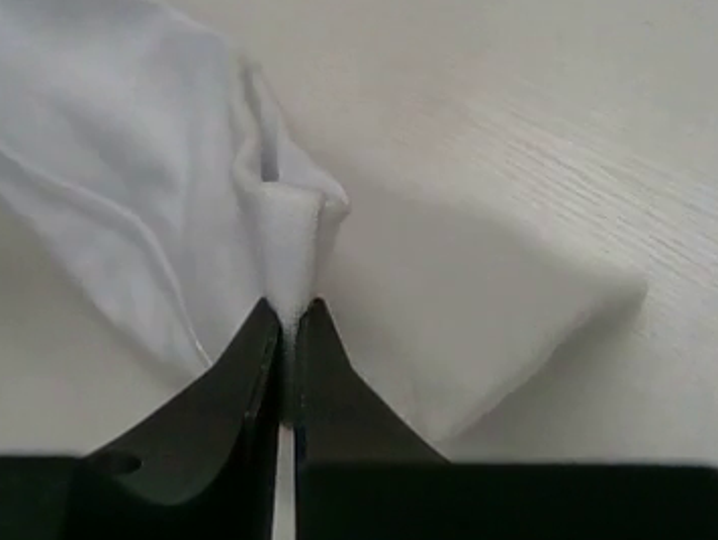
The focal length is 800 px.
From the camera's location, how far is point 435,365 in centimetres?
47.0

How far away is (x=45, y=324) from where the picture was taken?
0.56 m

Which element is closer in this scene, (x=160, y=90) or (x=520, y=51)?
(x=160, y=90)

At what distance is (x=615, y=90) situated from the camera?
1.552ft

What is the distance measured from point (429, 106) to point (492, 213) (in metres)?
0.08

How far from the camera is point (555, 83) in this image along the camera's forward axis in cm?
48.4

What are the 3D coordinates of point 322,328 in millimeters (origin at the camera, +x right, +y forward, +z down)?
(-6, 127, 9)

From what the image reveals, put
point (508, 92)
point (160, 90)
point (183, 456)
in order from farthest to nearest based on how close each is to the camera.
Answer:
point (508, 92) → point (160, 90) → point (183, 456)

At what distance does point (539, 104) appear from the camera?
0.48 meters

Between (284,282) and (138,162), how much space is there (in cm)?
8.8

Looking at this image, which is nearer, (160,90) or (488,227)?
(160,90)

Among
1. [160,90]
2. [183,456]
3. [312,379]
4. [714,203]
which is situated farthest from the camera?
[714,203]

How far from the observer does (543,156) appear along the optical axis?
47.9 centimetres

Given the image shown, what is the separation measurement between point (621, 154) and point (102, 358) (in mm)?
360

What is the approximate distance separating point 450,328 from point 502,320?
0.101ft

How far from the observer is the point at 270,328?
12.6 cm

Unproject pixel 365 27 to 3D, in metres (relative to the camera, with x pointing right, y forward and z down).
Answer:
(0.004, 0.527, -0.164)

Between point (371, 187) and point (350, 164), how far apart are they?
2.1 cm

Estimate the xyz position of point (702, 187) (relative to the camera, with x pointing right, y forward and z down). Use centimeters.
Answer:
(19.4, 45.1, -4.7)

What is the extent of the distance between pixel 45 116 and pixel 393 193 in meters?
0.30

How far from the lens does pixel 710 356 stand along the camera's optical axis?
1.427ft

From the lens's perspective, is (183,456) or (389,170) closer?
(183,456)

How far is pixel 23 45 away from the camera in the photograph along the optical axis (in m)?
0.22
